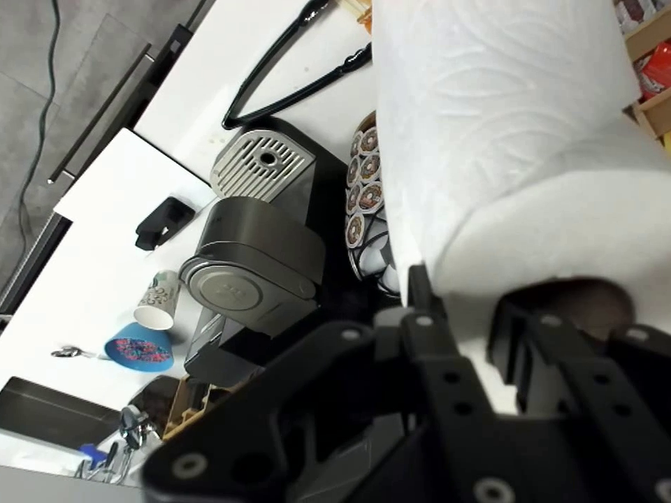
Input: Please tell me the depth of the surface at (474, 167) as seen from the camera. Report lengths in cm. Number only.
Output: 14.0
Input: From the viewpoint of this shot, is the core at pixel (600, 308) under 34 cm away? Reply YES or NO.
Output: YES
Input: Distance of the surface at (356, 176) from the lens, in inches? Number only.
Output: 30.5
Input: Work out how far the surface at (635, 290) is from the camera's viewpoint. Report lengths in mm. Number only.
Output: 142
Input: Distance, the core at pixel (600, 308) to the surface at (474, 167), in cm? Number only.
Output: 5.5
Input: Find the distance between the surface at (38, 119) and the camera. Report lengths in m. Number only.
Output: 1.974
